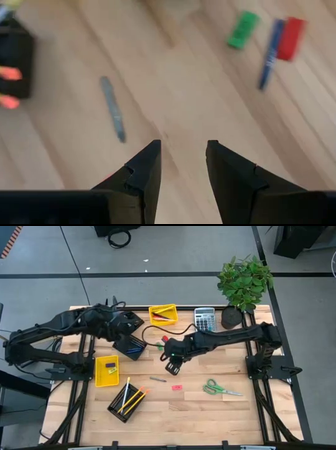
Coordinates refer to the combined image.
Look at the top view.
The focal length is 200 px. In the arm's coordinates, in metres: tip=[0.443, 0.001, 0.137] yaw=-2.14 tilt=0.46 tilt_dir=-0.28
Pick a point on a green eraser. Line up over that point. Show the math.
Green eraser: pixel (243, 28)
Spot straight below the gripper: (191, 138)
Offset right in the image: about 0.064 m
Offset up in the image: about 0.132 m
Image right, in the arm's axes = (cos(yaw), sin(yaw)) = (cos(-2.14), sin(-2.14)) = (-0.539, -0.842)
Image up, in the arm's axes = (-sin(yaw), cos(yaw)) = (0.842, -0.539)
Move = offset right * image right + offset up * image up = 0.064 * (-0.539, -0.842) + 0.132 * (0.842, -0.539) = (0.077, -0.125) m
Target = tip + move = (0.443, 0.001) + (0.077, -0.125) = (0.520, -0.124) m
Length of the move = sqrt(0.077^2 + (-0.125)^2) = 0.147 m
Already lined up (within 0.02 m)? 0.147 >= 0.02, so no
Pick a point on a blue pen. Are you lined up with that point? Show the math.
Blue pen: pixel (269, 52)
Spot straight below the gripper: (191, 138)
Offset right in the image: about 0.094 m
Offset up in the image: about 0.103 m
Image right, in the arm's axes = (cos(yaw), sin(yaw)) = (cos(-2.14), sin(-2.14)) = (-0.539, -0.842)
Image up, in the arm's axes = (-sin(yaw), cos(yaw)) = (0.842, -0.539)
Move = offset right * image right + offset up * image up = 0.094 * (-0.539, -0.842) + 0.103 * (0.842, -0.539) = (0.036, -0.135) m
Target = tip + move = (0.443, 0.001) + (0.036, -0.135) = (0.479, -0.134) m
Length of the move = sqrt(0.036^2 + (-0.135)^2) = 0.140 m
Lined up (within 0.02 m)? 0.140 >= 0.02, so no
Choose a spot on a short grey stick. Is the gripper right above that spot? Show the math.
Short grey stick: pixel (113, 117)
Spot straight below the gripper: (191, 138)
Offset right in the image: about -0.099 m
Offset up in the image: about 0.025 m
Image right, in the arm's axes = (cos(yaw), sin(yaw)) = (cos(-2.14), sin(-2.14)) = (-0.539, -0.842)
Image up, in the arm's axes = (-sin(yaw), cos(yaw)) = (0.842, -0.539)
Move = offset right * image right + offset up * image up = -0.099 * (-0.539, -0.842) + 0.025 * (0.842, -0.539) = (0.074, 0.070) m
Target = tip + move = (0.443, 0.001) + (0.074, 0.070) = (0.517, 0.071) m
Length of the move = sqrt(0.074^2 + 0.070^2) = 0.102 m
Lined up (within 0.02 m)? 0.102 >= 0.02, so no
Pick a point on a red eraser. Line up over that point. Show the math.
Red eraser: pixel (290, 37)
Spot straight below the gripper: (191, 138)
Offset right in the image: about 0.117 m
Offset up in the image: about 0.120 m
Image right, in the arm's axes = (cos(yaw), sin(yaw)) = (cos(-2.14), sin(-2.14)) = (-0.539, -0.842)
Image up, in the arm's axes = (-sin(yaw), cos(yaw)) = (0.842, -0.539)
Move = offset right * image right + offset up * image up = 0.117 * (-0.539, -0.842) + 0.120 * (0.842, -0.539) = (0.038, -0.163) m
Target = tip + move = (0.443, 0.001) + (0.038, -0.163) = (0.481, -0.162) m
Length of the move = sqrt(0.038^2 + (-0.163)^2) = 0.167 m
Already lined up (within 0.02 m)? 0.167 >= 0.02, so no
